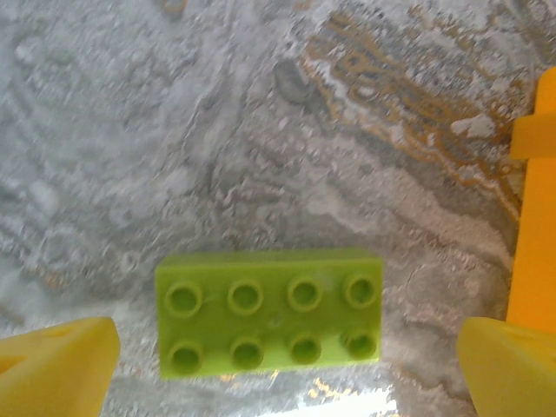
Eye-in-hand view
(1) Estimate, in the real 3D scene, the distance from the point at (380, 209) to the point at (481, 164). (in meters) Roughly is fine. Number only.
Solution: 0.04
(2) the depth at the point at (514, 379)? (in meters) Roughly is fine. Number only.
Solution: 0.07
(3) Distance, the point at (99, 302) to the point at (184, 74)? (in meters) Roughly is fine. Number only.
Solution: 0.08
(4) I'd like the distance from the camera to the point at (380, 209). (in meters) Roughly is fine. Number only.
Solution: 0.12
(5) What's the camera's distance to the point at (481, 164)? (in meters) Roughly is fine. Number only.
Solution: 0.12
